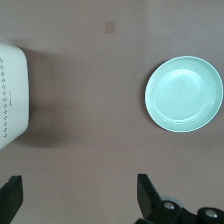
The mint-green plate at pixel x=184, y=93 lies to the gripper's right.
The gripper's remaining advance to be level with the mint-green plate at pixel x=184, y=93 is 35.8 cm.
